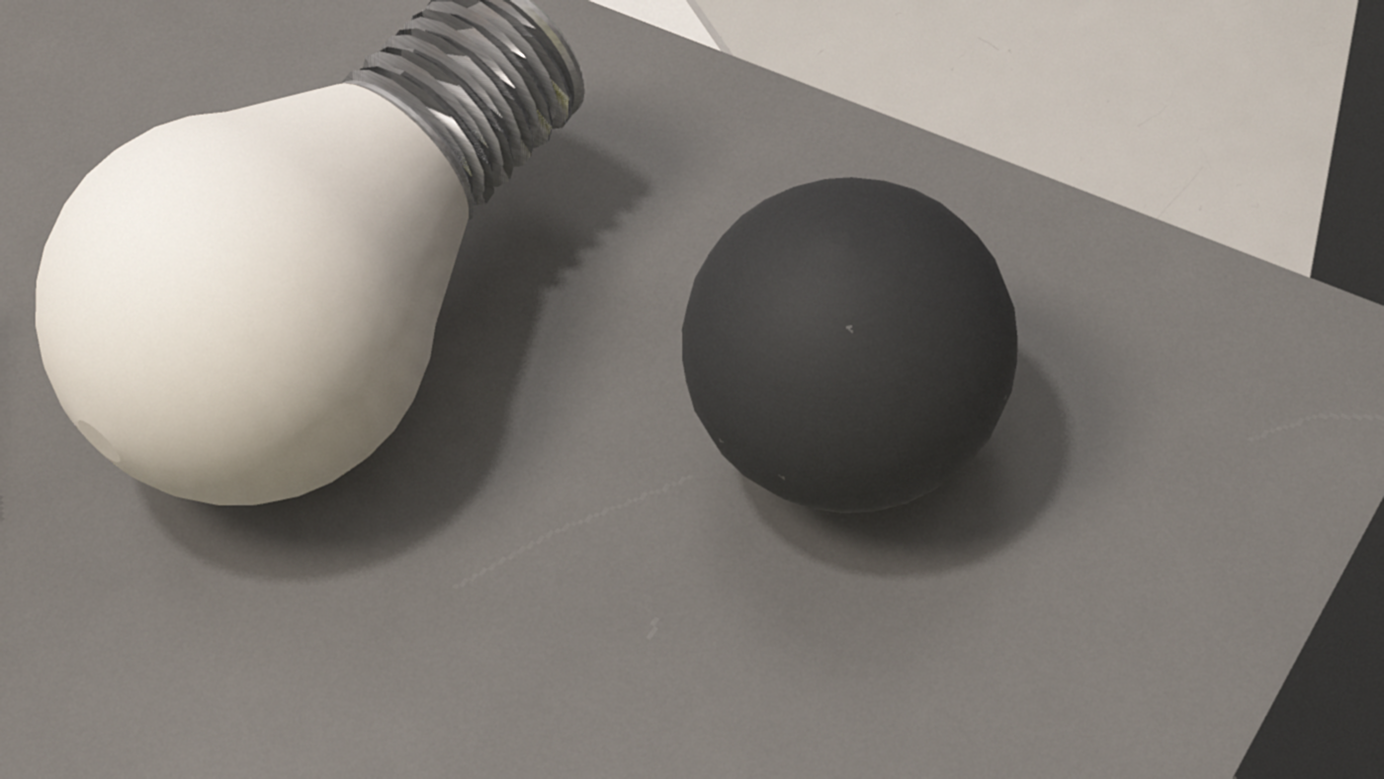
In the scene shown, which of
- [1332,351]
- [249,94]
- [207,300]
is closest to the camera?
[207,300]

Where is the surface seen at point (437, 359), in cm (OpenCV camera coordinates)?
(-3.6, -0.4, 34.2)

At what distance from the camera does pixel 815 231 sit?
0.962 feet

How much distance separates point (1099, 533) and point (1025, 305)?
3.8cm

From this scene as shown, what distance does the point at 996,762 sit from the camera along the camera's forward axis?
296 mm

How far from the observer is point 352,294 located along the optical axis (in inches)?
11.75

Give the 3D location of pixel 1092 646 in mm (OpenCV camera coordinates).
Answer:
(50, 32, 305)

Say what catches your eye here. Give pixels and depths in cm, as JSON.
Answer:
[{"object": "ball", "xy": [849, 344], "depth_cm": 28.8}]

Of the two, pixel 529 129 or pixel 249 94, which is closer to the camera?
pixel 529 129

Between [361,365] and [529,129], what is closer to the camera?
[361,365]

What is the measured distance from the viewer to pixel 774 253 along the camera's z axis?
11.56 inches

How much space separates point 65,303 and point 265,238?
2.7 cm

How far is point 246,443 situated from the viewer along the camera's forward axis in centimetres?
29.9

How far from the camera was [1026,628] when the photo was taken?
30.7 cm

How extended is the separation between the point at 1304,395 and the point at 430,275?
0.385 ft

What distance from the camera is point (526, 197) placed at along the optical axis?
358mm

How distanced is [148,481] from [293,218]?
0.041 meters

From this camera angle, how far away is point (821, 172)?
35.5 cm
